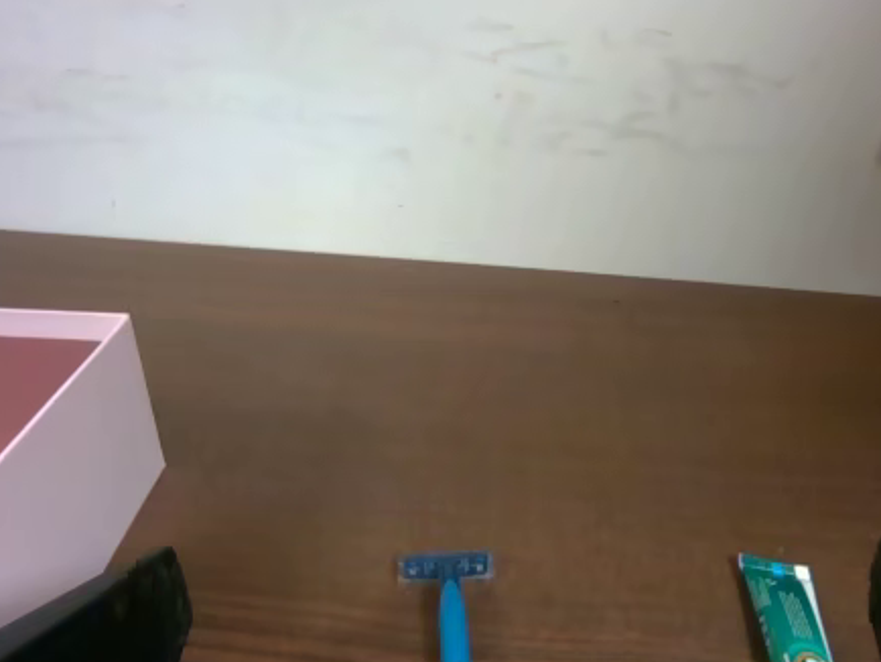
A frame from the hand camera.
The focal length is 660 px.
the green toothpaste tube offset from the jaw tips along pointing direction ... 15 cm
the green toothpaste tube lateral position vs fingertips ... 13 cm right
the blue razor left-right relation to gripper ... left
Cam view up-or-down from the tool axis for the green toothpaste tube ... down
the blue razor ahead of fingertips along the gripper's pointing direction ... 16 cm
